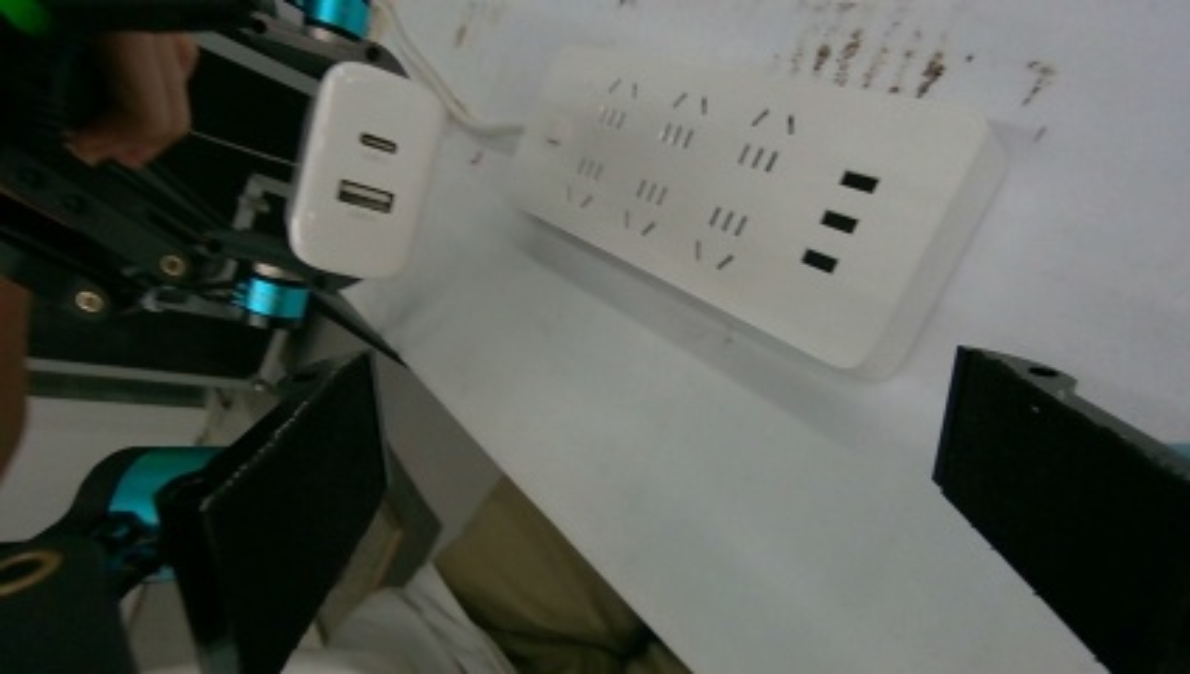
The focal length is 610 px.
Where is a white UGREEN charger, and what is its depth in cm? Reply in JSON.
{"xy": [377, 116], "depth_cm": 13.7}
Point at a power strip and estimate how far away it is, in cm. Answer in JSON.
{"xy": [787, 192], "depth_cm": 21.3}
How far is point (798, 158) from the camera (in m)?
0.212
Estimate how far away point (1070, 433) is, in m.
0.073
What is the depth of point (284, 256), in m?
0.160
